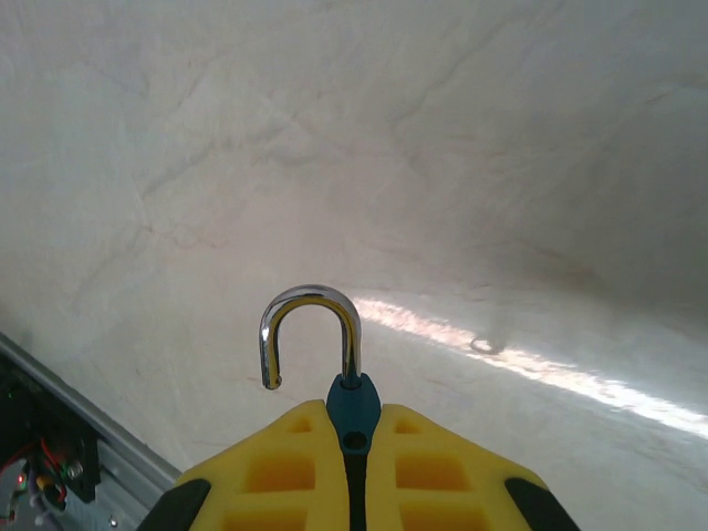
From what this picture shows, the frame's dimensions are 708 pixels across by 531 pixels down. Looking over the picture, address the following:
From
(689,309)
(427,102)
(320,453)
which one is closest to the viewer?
(320,453)

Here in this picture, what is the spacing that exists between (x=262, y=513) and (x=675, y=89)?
0.126 m

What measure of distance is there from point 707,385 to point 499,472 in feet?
0.282

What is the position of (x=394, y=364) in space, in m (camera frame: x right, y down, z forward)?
(0.017, 0.037, 0.165)

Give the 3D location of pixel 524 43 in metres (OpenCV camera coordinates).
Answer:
(0.048, -0.061, 0.118)

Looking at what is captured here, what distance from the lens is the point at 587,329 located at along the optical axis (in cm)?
12.5

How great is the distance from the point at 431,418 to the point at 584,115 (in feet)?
0.366

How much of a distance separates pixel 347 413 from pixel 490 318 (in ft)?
0.239

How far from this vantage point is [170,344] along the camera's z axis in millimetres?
246

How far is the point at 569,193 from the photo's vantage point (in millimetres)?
120

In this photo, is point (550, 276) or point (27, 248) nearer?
point (550, 276)

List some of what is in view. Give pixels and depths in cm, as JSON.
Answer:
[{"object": "shiny shackle", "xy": [312, 294], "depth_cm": 8.8}, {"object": "padlock", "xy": [352, 399], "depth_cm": 9.1}]

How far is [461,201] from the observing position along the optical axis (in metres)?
0.137

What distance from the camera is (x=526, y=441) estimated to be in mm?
143

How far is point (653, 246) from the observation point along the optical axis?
0.112 m

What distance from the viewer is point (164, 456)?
278mm

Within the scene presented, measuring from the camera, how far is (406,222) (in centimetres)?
15.0

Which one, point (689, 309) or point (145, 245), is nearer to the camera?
point (689, 309)
